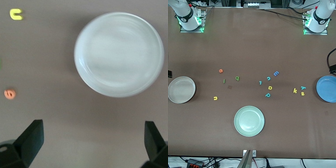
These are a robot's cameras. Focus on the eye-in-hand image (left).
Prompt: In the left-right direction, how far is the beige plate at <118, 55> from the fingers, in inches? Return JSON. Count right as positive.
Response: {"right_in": 1.6}

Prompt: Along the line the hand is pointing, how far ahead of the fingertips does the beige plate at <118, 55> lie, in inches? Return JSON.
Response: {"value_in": 9.8}

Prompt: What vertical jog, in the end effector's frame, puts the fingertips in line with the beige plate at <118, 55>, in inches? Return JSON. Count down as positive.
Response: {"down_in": -1.9}

